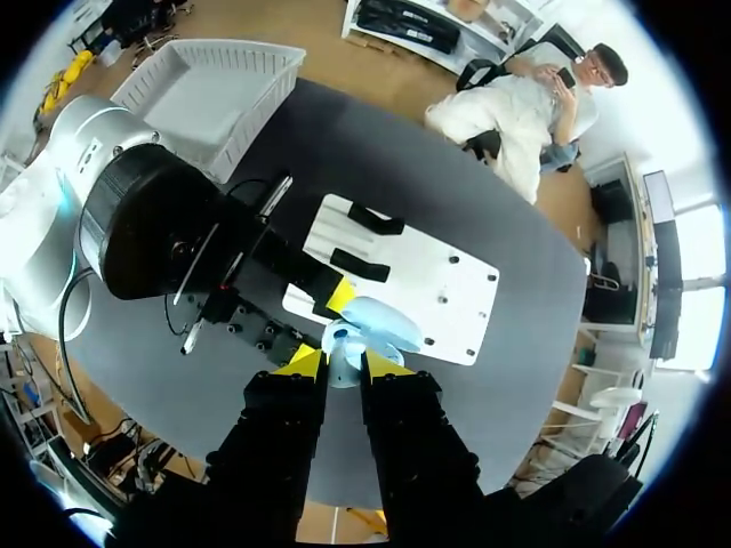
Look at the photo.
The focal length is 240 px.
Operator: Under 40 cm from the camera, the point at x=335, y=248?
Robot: Yes
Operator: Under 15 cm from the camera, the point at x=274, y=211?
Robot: No
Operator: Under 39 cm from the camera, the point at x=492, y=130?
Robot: No
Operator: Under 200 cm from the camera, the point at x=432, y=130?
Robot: Yes
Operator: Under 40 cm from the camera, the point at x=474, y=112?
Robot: No
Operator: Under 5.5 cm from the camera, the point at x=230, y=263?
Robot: No
